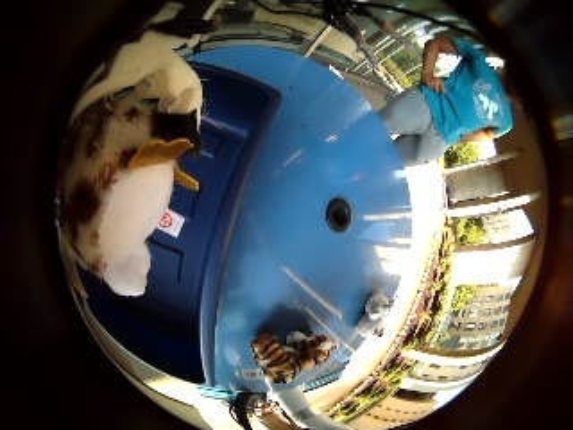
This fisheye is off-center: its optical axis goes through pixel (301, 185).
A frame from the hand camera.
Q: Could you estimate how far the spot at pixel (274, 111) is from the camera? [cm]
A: 13.2 cm.
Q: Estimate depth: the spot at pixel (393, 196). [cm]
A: 42.6 cm.
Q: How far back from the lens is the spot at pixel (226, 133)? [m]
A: 0.190 m.
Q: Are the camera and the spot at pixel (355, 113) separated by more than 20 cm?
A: Yes.
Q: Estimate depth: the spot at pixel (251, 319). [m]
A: 0.171 m.
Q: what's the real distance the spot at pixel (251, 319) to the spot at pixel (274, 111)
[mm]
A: 306 mm.
